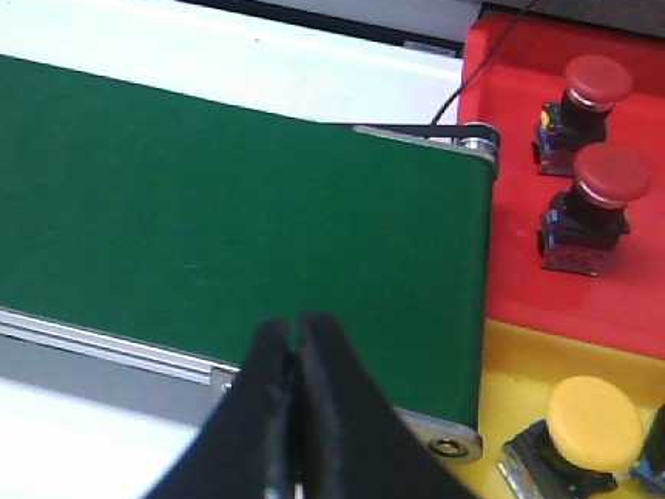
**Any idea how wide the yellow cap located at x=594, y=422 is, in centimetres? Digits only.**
3.6

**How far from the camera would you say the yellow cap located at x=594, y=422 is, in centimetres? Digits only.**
29.8

